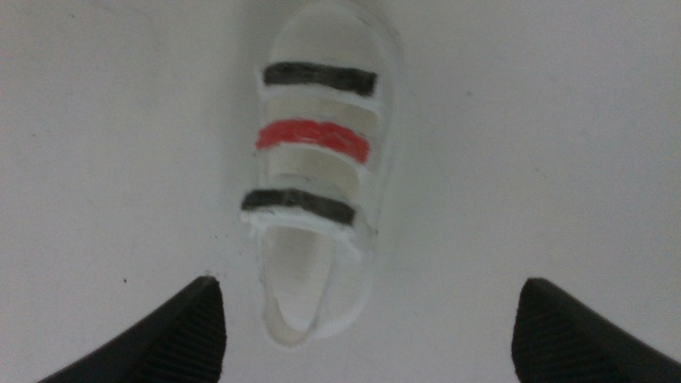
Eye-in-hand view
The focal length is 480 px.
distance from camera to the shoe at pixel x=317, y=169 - 15.4 cm
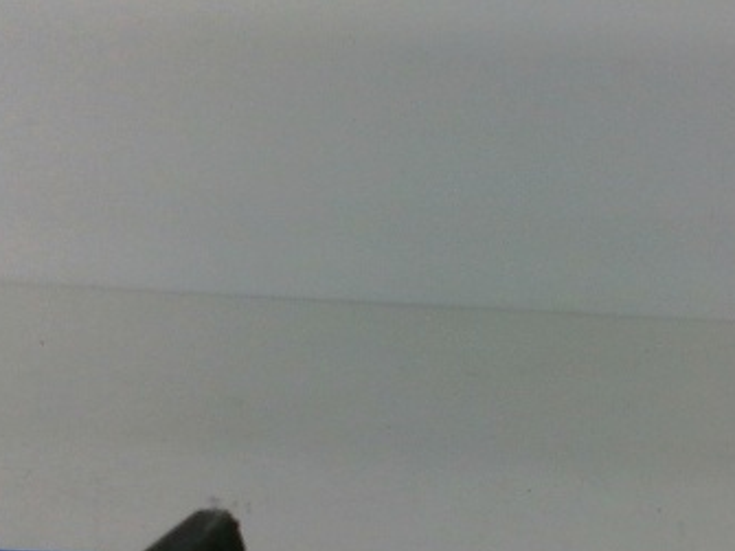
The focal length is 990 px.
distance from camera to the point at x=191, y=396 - 54.8 cm
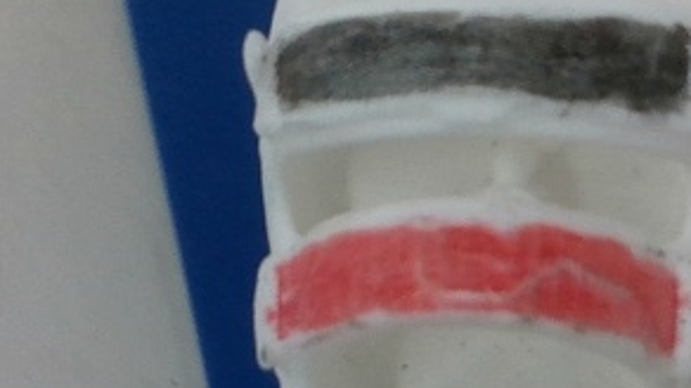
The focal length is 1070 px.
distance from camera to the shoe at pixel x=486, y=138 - 10.1 cm
